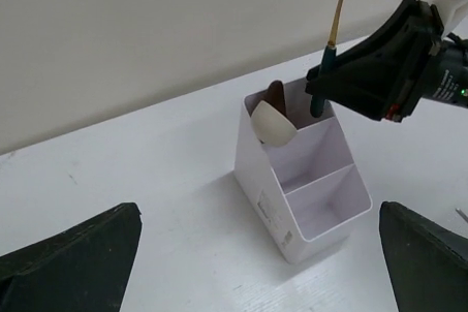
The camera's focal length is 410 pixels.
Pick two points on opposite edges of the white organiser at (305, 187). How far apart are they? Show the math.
Real span: about 13.4 cm
Opposite edges: (244, 193), (347, 143)
Apparent span = sqrt((347 - 244)^2 + (193 - 143)^2) = 114 px
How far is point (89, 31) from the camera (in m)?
0.417
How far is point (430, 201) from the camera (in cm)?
54.0
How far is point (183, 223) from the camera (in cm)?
46.2
